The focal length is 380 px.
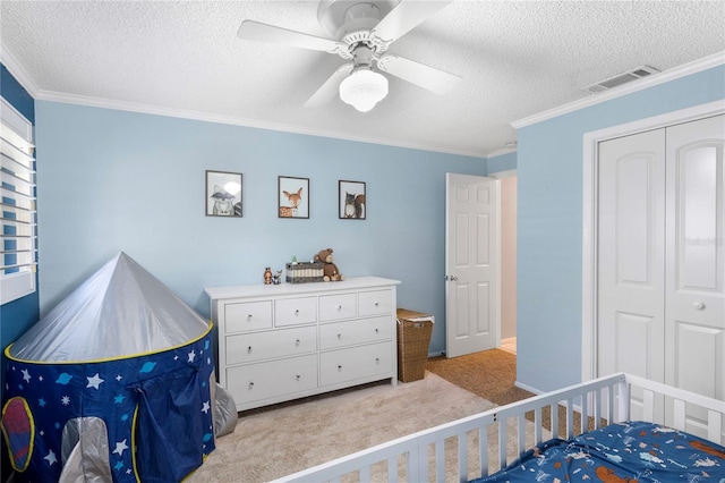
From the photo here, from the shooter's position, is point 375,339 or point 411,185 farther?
point 411,185

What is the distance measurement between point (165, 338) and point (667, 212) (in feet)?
10.2

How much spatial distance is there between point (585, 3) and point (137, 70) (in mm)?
2381

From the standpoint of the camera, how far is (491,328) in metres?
4.41

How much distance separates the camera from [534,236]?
3.21 meters

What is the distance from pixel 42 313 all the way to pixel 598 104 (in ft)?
13.6

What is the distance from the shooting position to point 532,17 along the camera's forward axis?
5.63 ft

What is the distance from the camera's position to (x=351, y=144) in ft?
12.2

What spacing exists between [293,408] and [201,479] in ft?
3.00

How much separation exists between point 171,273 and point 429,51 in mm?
2425

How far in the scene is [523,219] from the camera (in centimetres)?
329

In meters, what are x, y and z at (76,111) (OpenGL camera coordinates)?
(-2.02, 0.91, -2.66)

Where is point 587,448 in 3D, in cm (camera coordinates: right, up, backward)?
(84, -77, -141)

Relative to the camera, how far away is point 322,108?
2.95 m

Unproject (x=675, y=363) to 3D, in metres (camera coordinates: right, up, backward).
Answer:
(1.96, -0.76, -2.36)

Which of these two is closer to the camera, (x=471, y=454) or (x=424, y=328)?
(x=471, y=454)

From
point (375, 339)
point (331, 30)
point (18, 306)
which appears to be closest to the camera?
point (331, 30)

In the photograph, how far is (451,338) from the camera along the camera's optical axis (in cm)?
407

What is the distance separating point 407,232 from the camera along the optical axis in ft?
13.3

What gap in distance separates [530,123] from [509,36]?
1.48 m

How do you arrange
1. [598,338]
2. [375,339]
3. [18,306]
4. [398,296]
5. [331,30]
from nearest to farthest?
[331,30] < [18,306] < [598,338] < [375,339] < [398,296]

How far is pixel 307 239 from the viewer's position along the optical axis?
3496 mm

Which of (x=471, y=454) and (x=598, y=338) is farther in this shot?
(x=598, y=338)
